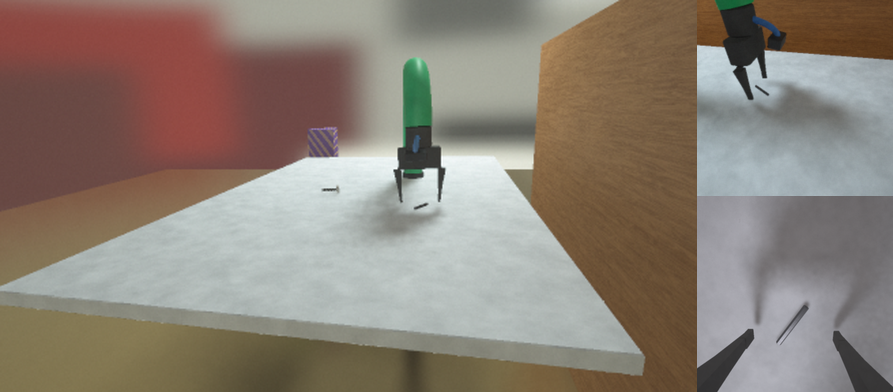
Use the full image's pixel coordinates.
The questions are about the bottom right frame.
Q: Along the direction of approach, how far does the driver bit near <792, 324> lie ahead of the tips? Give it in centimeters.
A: 0.8 cm
